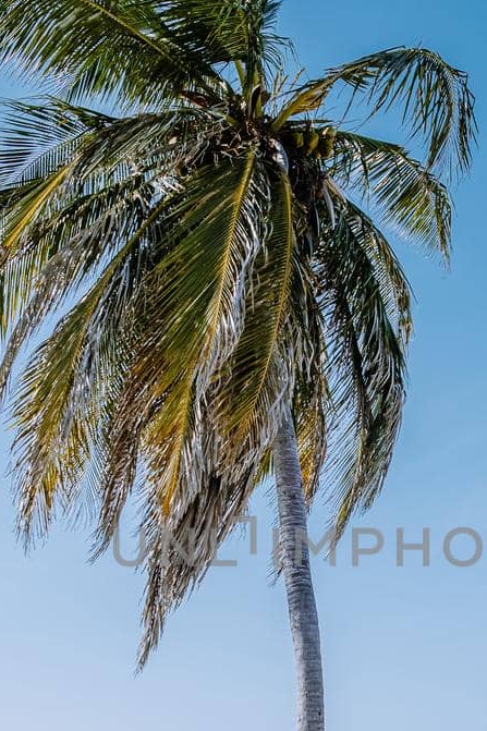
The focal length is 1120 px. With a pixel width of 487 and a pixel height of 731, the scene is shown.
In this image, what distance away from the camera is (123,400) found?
854cm

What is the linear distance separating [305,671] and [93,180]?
13.4ft

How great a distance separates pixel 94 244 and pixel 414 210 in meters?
2.81

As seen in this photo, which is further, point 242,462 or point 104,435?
point 104,435

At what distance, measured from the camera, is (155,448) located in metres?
8.34

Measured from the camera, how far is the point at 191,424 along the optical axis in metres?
7.51

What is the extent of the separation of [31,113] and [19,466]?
9.05 feet

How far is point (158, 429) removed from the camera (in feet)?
24.7

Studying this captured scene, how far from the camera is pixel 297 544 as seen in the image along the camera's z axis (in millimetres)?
8070

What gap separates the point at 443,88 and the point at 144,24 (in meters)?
2.32

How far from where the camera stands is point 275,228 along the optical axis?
8252 mm

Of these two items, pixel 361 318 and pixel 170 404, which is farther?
pixel 361 318

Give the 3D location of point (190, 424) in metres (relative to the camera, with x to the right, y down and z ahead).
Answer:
(-0.35, 0.40, 7.51)

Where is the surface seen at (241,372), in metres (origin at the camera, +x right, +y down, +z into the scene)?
(-0.01, 0.06, 7.74)

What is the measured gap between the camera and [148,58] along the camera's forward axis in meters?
8.94

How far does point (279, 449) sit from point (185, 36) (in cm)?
317

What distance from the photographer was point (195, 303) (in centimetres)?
764

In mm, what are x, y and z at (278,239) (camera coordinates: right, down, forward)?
(260, -875, 8172)

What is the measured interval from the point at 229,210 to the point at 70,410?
188 centimetres

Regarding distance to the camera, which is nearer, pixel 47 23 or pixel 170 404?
pixel 170 404

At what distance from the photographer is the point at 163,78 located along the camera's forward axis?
9.08m
